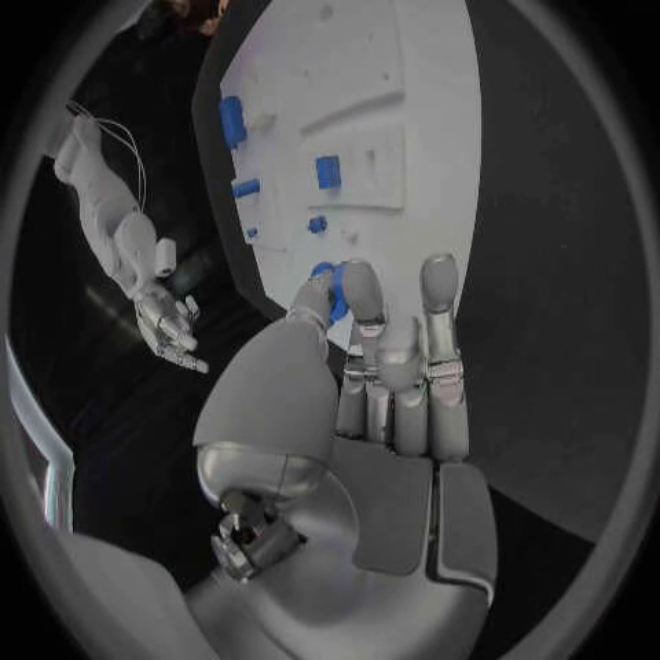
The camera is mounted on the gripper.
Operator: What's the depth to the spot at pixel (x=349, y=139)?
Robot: 12 cm.
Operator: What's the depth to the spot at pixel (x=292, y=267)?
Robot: 27 cm.
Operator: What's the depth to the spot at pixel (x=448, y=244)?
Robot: 11 cm.
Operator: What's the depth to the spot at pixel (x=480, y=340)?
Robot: 13 cm.
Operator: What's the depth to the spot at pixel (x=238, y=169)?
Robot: 25 cm.
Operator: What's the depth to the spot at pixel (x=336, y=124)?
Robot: 12 cm.
